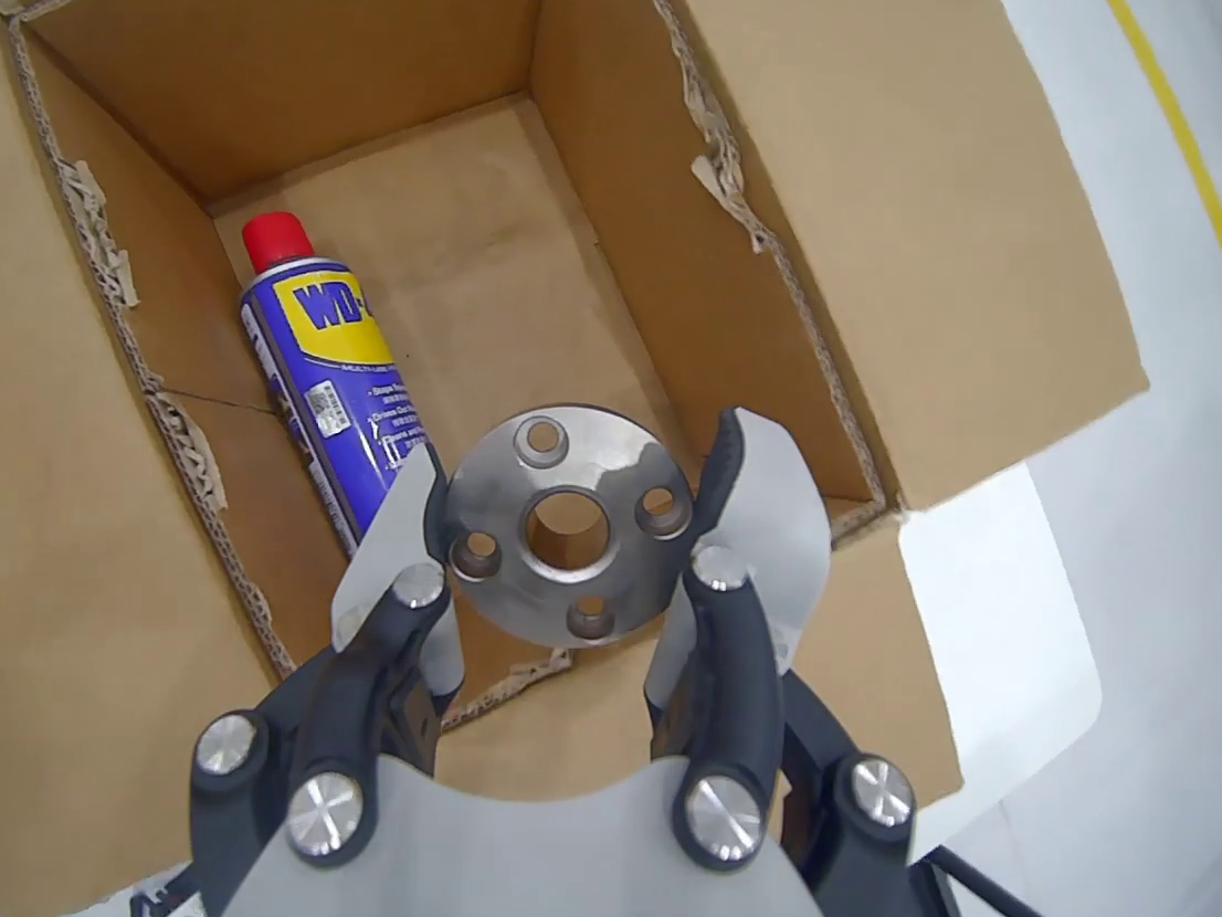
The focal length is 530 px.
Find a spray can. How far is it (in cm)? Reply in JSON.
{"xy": [335, 373], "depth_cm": 26.2}
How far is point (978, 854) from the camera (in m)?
1.144
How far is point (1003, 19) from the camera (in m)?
0.193
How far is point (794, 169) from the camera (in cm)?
19.6
